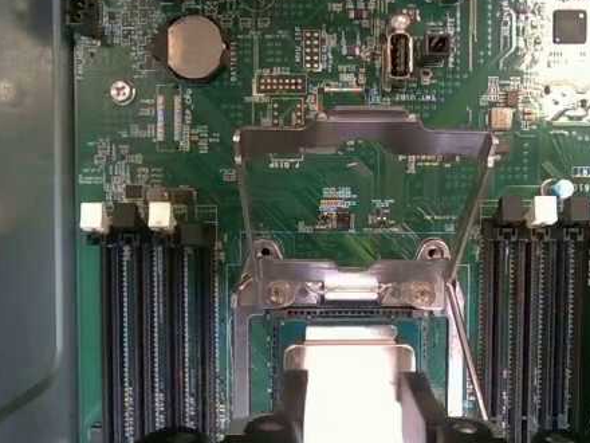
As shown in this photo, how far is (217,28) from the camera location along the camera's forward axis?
16.9 cm

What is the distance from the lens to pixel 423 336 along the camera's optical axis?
169 millimetres

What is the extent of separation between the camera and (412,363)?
0.534ft

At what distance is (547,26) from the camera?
0.169m

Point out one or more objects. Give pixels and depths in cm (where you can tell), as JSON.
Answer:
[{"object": "socket", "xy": [260, 365], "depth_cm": 17.3}, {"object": "cpu", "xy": [350, 420], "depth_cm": 15.9}, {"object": "load plate", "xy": [360, 142]}]

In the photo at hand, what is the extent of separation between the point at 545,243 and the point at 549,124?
39 millimetres

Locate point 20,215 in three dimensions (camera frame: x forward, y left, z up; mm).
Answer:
(152, 78, 2)

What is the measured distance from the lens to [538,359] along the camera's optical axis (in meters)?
0.170

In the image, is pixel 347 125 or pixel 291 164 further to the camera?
pixel 291 164

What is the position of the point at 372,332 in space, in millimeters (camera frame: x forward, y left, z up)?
(168, -25, -35)

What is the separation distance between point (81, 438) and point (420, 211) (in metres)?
0.138

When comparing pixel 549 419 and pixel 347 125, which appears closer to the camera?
pixel 347 125

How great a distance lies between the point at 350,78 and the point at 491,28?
0.160 ft

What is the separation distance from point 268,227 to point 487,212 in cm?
7.2

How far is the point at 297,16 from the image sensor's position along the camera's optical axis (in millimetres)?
173

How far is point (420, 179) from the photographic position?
17.3 centimetres

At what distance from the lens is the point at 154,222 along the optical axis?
0.515ft
